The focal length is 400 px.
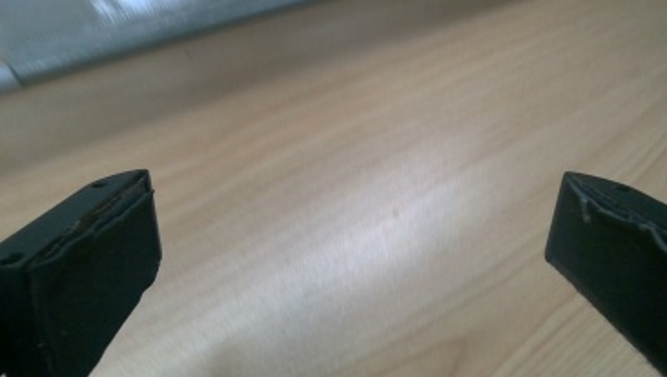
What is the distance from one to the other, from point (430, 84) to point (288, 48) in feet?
0.27

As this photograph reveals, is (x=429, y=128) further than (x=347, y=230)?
Yes

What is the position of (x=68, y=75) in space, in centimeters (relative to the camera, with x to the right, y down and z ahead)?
(-13.4, -5.7, 19.6)

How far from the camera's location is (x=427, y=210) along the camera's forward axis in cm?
17.1

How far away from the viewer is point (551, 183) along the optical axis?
0.609 feet

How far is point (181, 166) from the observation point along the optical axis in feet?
0.56

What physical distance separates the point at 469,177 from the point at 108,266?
154mm

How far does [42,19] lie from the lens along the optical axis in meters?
0.22

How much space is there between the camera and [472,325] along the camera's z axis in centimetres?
14.5

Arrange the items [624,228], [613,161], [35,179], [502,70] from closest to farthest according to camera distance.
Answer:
[624,228], [35,179], [613,161], [502,70]

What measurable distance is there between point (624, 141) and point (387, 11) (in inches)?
6.05

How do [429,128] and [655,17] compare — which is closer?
[429,128]

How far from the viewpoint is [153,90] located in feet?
0.64

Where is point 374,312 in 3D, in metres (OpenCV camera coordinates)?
(0.015, 0.045, 0.144)

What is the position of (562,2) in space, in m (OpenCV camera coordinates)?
(0.161, -0.131, 0.279)

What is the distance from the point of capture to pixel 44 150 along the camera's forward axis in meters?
0.17

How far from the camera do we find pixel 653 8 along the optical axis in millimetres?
284

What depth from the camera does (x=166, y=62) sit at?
208mm

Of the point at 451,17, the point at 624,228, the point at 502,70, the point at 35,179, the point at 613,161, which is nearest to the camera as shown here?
the point at 624,228

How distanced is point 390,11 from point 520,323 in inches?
7.77

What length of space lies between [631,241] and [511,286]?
9.2 centimetres

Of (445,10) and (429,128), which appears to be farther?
(445,10)

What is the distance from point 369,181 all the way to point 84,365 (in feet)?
0.43
